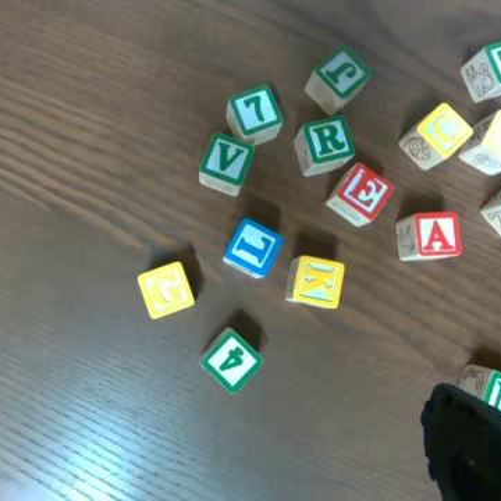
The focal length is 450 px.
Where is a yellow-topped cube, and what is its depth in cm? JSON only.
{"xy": [494, 152], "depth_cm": 30.7}
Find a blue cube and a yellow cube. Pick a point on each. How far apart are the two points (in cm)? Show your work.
Blue cube: at (256, 242), depth ≈ 29.7 cm
Yellow cube: at (163, 283), depth ≈ 29.4 cm
Offset in the image plane ≈ 6.6 cm
Depth offset = 29.7 - 29.4 = 0.3 cm
Total distance = √(offset in the image plane² + depth offset²) = √(6.6² + 0.3²) = 6.6 cm
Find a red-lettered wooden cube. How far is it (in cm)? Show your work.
Position in the image: (358, 199)
Edge pixels: (339, 181), (381, 209)
Size in the image = √((381 - 339)² + (209 - 181)²) = 50 px
True size ≈ 3.3 cm
Depth = focal length × true size / size in the image = 450 × 3.3 / 50 = 29.7 cm
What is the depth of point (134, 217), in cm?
32.9
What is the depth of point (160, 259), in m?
0.326
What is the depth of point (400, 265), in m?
0.327
